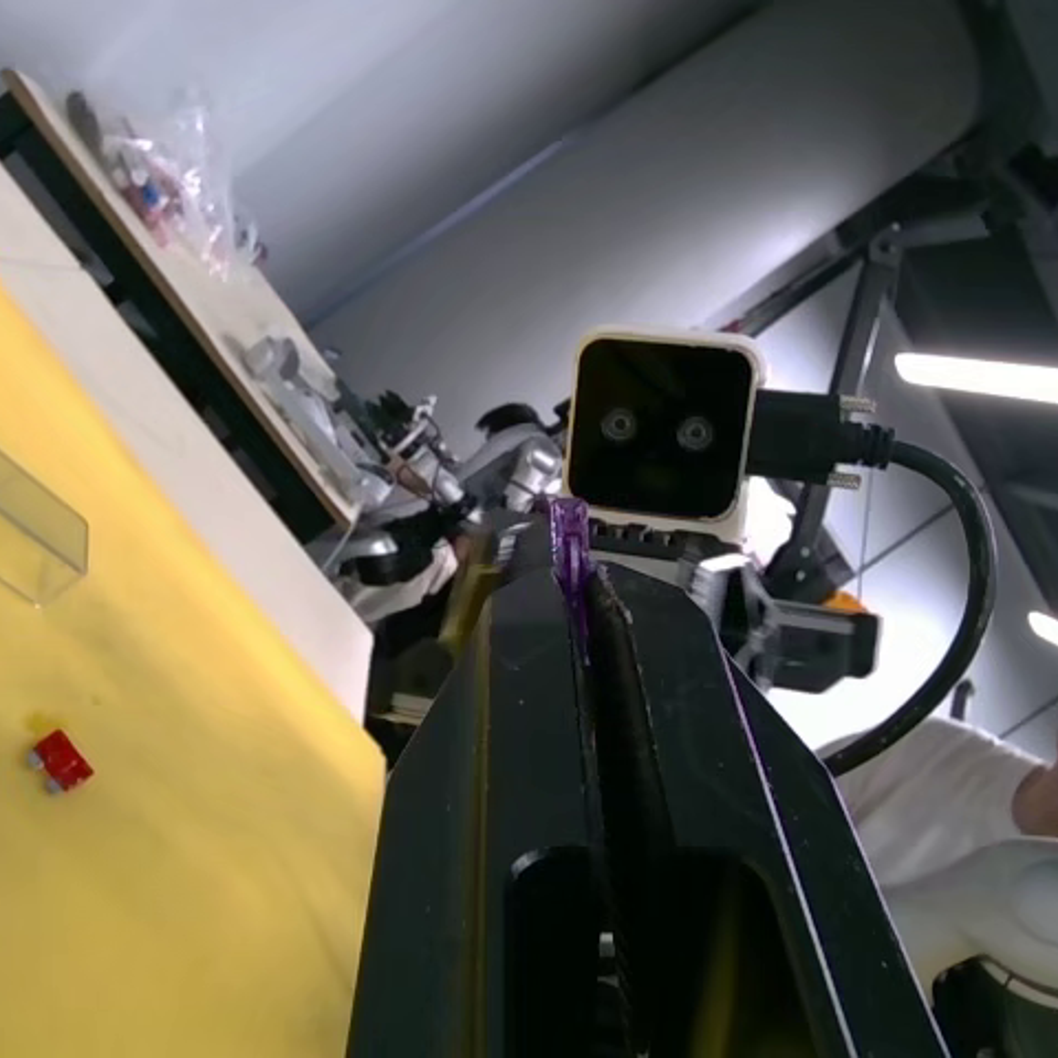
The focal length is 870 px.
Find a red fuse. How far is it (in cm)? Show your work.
Location: (58, 759)
Edges: (44, 739), (74, 785)
Apparent size = √((74 − 44)² + (785 − 739)²) = 55 px
Physical size ≈ 1.7 cm
Depth = focal length × physical size / apparent size = 870 × 1.7 / 55 = 26.9 cm
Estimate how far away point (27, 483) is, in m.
0.32
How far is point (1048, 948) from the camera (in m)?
0.26
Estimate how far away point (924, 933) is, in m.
0.29
